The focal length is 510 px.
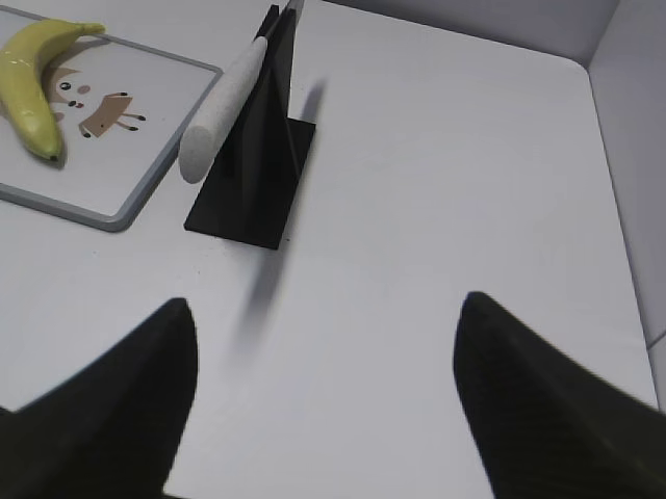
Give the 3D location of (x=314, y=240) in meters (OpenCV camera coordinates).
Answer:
(-0.017, 0.009, 0.431)

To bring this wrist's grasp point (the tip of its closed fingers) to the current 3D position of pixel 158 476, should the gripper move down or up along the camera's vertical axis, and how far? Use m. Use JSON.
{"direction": "down", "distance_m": 0.021}

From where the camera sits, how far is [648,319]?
42.6 centimetres

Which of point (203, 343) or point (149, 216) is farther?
point (149, 216)

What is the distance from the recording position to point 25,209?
0.407 m

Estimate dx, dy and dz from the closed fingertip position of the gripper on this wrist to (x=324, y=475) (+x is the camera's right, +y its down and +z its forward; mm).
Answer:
(-6, 129, 202)

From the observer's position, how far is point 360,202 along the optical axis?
46.4cm

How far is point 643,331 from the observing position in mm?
427

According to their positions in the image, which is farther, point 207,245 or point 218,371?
point 207,245

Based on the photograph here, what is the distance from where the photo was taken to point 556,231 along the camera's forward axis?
18.74 inches

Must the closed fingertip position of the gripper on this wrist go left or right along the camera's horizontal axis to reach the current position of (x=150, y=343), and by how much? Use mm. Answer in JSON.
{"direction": "left", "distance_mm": 33}

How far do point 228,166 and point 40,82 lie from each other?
225mm

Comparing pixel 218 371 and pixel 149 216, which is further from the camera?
pixel 149 216

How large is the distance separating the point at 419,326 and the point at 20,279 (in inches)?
11.67

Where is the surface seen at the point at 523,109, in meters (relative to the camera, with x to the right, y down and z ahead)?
(0.214, -0.136, 0.581)

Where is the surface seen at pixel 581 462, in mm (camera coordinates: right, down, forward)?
(33, 31, 68)

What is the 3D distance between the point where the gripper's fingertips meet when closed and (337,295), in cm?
28.3

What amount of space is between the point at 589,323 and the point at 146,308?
1.145ft

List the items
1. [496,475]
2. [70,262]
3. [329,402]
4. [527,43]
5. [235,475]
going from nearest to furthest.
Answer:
1. [496,475]
2. [235,475]
3. [329,402]
4. [70,262]
5. [527,43]

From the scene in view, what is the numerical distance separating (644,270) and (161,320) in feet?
1.509

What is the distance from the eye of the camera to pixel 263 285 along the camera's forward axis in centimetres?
39.8

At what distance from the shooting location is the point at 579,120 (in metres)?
0.583

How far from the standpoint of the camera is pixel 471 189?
494 millimetres

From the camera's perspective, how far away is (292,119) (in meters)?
0.512

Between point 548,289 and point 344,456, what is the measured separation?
0.739 ft

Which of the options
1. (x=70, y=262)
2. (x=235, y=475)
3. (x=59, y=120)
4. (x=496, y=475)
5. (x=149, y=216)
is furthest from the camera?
(x=59, y=120)

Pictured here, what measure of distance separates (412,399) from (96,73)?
1.379 ft
